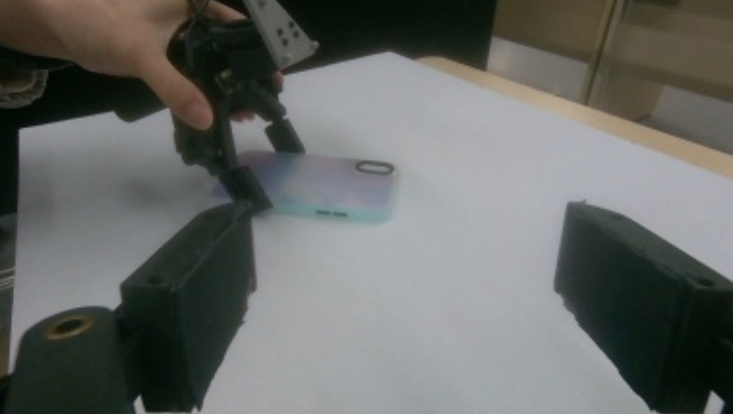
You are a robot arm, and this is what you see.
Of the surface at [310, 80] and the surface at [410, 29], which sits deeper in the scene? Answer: surface at [410, 29]
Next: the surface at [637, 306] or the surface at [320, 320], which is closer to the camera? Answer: surface at [637, 306]
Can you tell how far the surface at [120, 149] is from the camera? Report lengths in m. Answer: 0.415
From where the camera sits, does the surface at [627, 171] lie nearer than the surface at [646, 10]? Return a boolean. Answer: true
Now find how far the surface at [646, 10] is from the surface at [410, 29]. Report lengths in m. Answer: 0.802
